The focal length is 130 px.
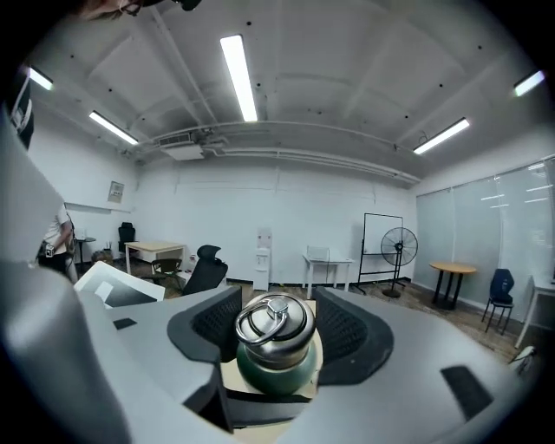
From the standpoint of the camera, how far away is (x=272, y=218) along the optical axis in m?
2.682

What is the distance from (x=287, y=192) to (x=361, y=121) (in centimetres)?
233.3

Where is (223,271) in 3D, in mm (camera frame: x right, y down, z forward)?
(-500, 436, 1085)

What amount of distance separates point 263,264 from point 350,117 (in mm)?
3543

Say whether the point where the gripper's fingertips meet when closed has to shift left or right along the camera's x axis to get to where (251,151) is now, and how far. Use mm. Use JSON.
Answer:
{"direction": "left", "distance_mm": 541}

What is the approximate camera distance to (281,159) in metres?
2.781

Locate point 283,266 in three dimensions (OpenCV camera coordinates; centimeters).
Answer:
(8.1, 89.3, 262.1)

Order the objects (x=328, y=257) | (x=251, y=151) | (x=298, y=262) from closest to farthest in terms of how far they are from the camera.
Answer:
(x=328, y=257) → (x=251, y=151) → (x=298, y=262)

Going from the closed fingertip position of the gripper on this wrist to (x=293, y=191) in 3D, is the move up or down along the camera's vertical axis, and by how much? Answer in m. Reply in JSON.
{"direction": "up", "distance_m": 0.734}

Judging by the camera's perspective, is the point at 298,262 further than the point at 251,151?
Yes

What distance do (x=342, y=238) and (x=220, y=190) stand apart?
9.452 feet

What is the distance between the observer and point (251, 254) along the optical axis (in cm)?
262.6

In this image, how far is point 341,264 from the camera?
8.587 ft

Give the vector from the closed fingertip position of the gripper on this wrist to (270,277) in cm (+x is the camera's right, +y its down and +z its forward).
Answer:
(-18.1, 106.3, 249.7)

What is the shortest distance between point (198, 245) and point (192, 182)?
4.940 feet

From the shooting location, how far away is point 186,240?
264.3cm

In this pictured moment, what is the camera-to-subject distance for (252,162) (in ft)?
9.092

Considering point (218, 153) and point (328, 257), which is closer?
point (328, 257)

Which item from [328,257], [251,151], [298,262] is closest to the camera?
[328,257]

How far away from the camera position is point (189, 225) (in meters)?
2.667

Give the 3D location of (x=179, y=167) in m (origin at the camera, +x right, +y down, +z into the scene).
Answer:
(-2.597, -1.441, 2.775)

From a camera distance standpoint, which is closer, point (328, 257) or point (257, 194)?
point (328, 257)

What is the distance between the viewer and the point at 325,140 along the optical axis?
8.759 feet

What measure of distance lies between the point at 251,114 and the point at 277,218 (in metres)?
1.870

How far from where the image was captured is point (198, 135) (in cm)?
216.1

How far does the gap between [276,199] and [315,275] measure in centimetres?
180.2

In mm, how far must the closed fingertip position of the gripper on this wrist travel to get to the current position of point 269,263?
2429
